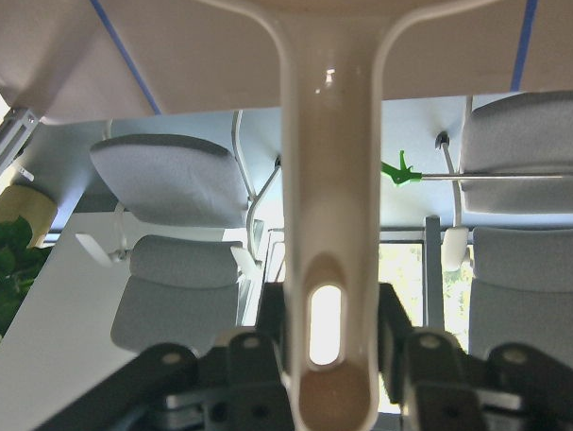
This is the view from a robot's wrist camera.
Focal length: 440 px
1. Judge whether point (143, 248) lies more than 270 centimeters away from the camera. Reply YES or NO.
NO
2. Judge whether point (514, 157) lies more than 60 centimeters away from the camera. Reply YES or NO.
YES
3. Judge whether the dustpan at (328, 177) lies more than 9 centimeters away from the camera. Reply YES or NO.
YES
4. Judge whether point (346, 302) lies more than 10 centimeters away from the camera. Reply YES or NO.
YES
5. Judge whether point (368, 275) lies more than 19 centimeters away from the camera. Reply YES or NO.
NO
6. Judge whether point (109, 60) lies more than 20 centimeters away from the camera. Reply YES or NO.
YES
7. In this picture, how far from the camera is point (327, 423)?
approximately 14.2 centimeters
